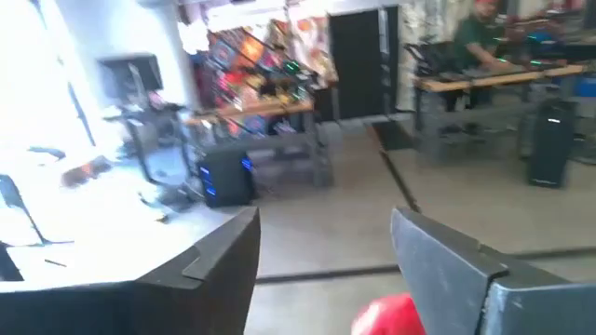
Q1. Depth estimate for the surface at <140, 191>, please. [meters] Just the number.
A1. 3.506

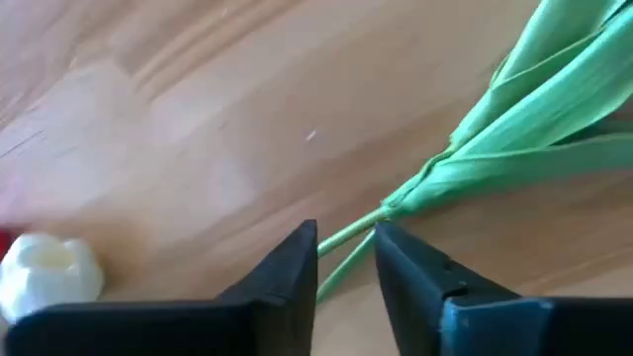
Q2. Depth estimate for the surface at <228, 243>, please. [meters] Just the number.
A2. 0.136

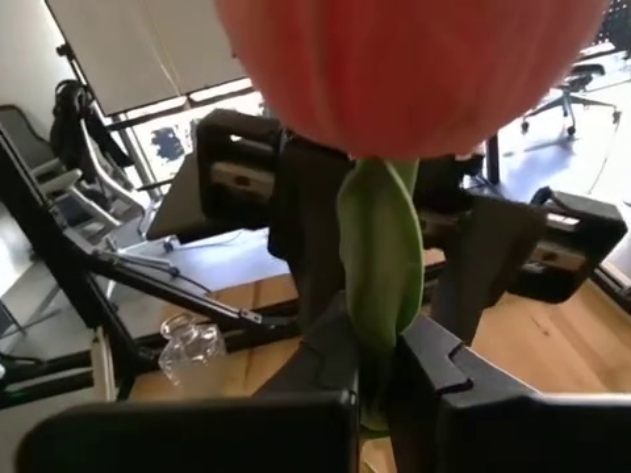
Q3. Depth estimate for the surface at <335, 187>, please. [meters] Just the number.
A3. 0.164

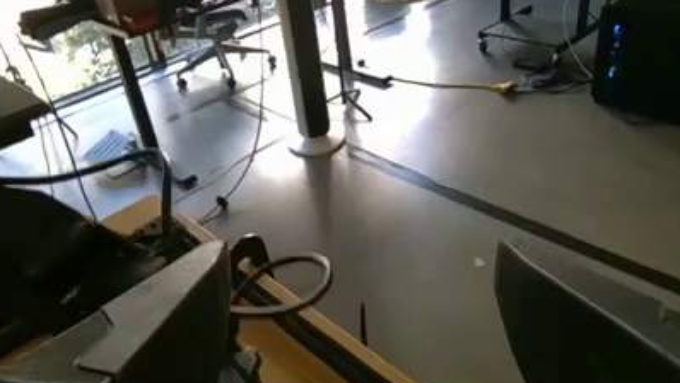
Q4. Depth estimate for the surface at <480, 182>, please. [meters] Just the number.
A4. 2.403

